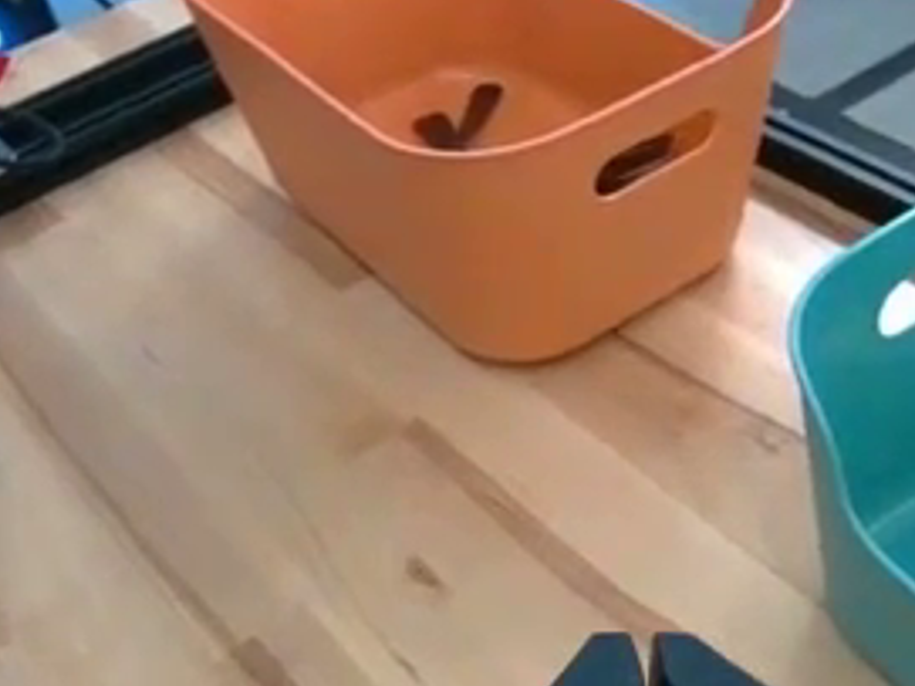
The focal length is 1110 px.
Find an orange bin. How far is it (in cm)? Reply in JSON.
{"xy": [531, 234], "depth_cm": 41.3}
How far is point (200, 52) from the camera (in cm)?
68.5
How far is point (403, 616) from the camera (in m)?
0.40
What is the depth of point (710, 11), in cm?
243.5
